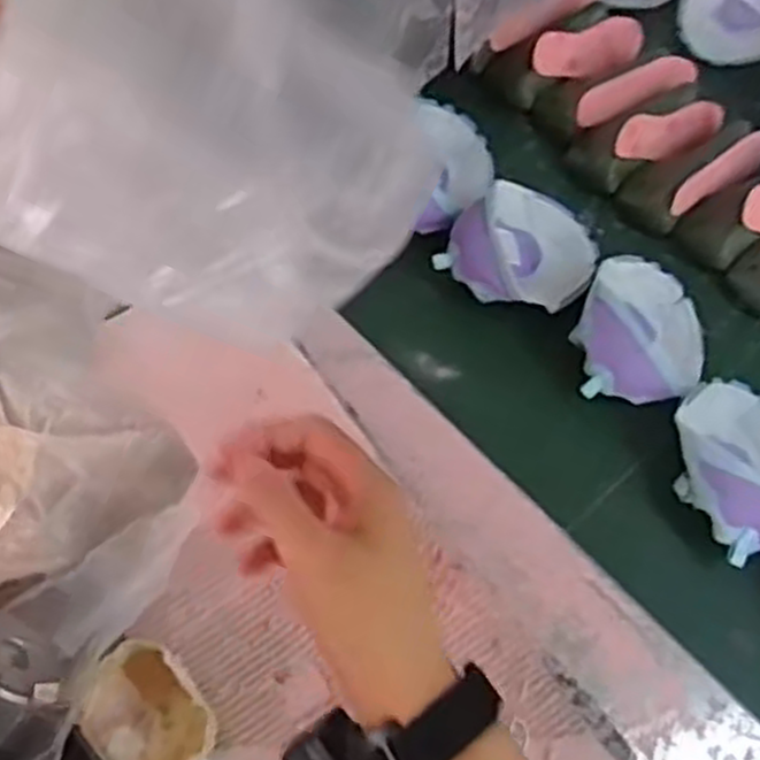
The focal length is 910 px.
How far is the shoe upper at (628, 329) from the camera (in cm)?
80.6
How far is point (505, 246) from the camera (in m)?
0.819
